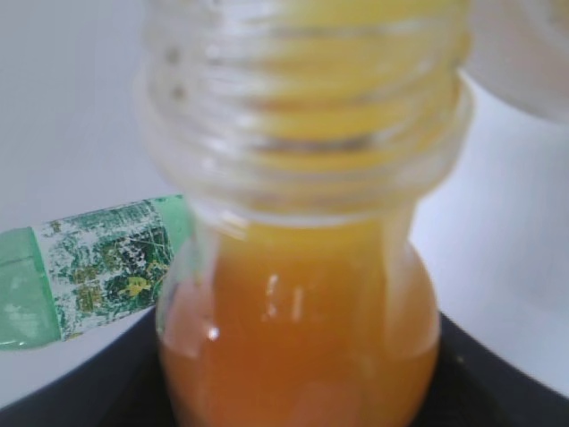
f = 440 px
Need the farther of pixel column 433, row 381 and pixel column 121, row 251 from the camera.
pixel column 121, row 251

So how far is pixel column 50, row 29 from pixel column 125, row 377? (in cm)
31.5

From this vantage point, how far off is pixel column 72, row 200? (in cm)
35.7

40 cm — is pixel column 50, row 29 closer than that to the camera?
yes

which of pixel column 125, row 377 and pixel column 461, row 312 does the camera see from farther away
pixel column 461, row 312

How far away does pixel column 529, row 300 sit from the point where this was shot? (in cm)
13.6

